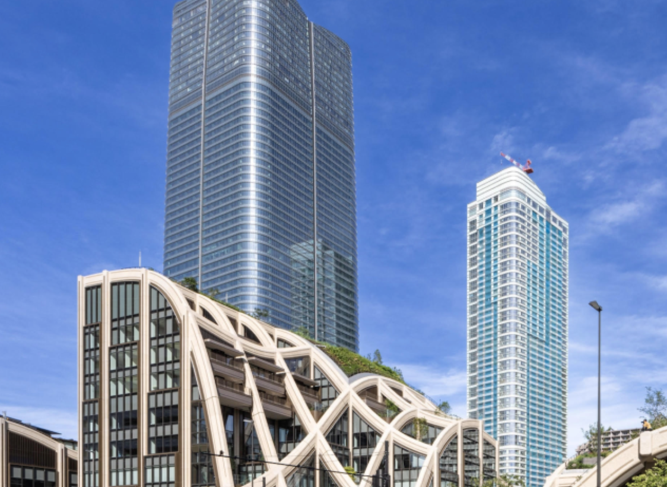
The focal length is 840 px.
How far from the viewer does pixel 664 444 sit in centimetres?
5706

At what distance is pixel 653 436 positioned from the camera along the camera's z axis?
188 feet

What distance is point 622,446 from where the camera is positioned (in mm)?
60651

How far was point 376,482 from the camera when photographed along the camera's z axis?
49.3 m

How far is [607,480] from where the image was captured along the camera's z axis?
6004 cm

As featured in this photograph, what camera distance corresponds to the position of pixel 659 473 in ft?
171
